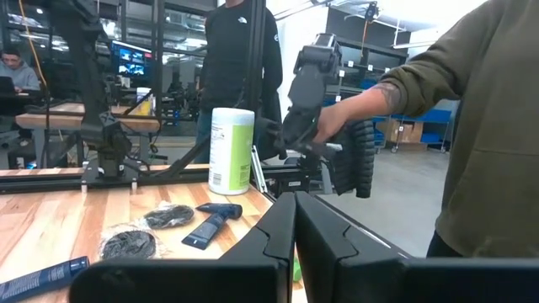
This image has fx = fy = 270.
In this image, how far are the gripper's fingertips from the dark blue tube located at (53, 278)? (in centimetres)

About 40.0 cm.

